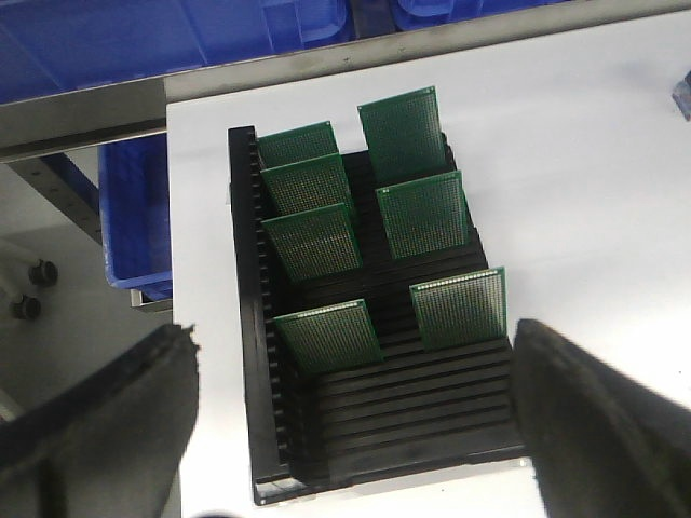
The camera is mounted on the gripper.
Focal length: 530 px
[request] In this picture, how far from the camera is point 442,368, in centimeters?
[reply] about 37.5 centimeters
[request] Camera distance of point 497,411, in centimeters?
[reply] about 35.7 centimeters
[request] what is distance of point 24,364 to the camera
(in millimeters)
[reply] about 1193 millimeters
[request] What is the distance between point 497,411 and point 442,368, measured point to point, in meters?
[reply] about 0.045 meters
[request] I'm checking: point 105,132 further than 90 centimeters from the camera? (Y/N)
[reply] N
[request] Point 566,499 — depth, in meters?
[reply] about 0.089 meters
